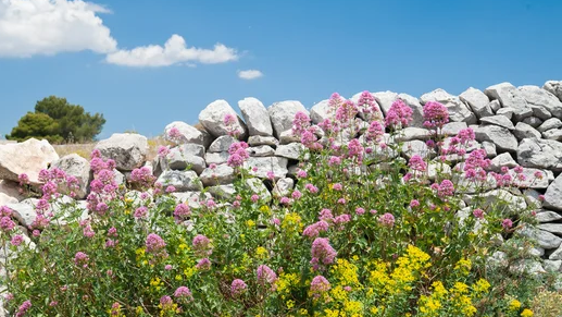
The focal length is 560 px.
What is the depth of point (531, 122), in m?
9.703
